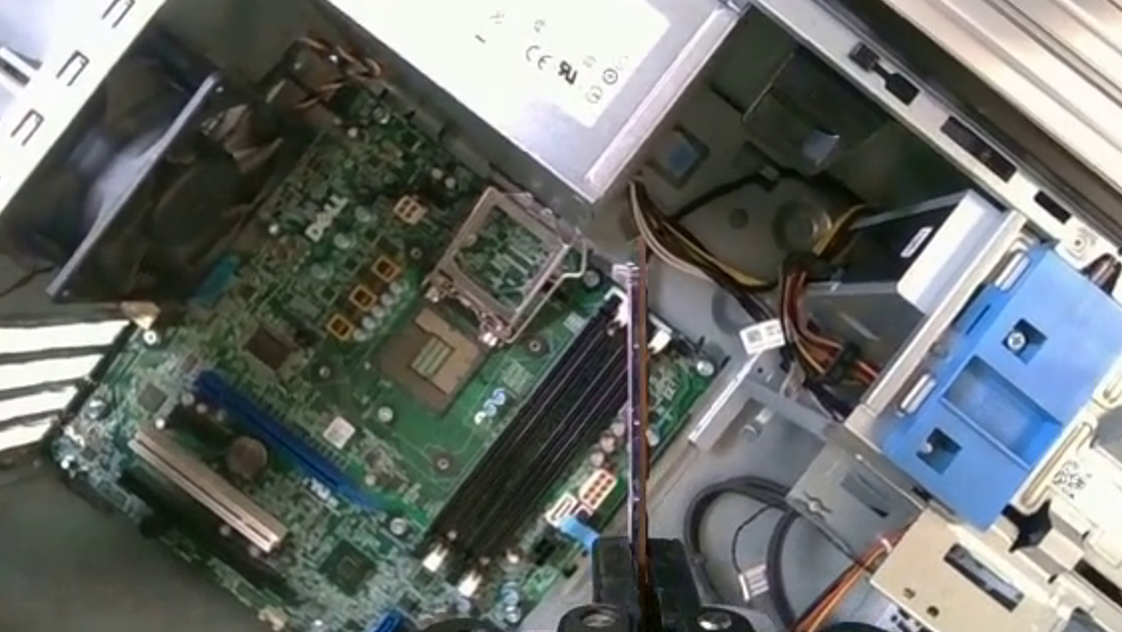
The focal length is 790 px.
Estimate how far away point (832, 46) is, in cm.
23.9
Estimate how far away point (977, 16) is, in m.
0.403
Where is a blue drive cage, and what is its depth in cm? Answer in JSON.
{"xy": [1037, 341], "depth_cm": 24.5}
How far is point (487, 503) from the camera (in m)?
0.390
